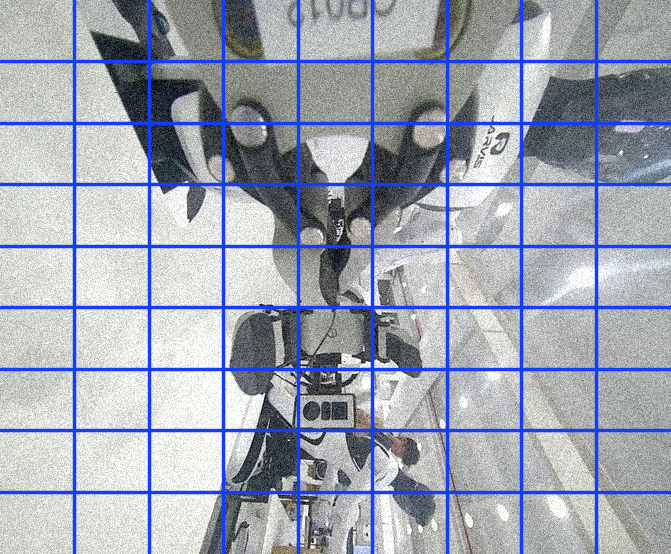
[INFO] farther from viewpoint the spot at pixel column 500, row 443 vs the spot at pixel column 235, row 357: The spot at pixel column 500, row 443
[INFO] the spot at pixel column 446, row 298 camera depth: 4.60 meters
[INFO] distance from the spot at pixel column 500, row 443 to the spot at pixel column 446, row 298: 2.41 meters
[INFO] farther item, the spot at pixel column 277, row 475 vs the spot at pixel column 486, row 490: The spot at pixel column 486, row 490
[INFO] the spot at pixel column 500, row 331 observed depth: 3.67 meters
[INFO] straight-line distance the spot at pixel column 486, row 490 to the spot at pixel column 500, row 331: 2.40 meters
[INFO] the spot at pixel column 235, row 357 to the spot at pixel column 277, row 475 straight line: 2.30 meters
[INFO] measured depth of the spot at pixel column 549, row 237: 3.28 meters
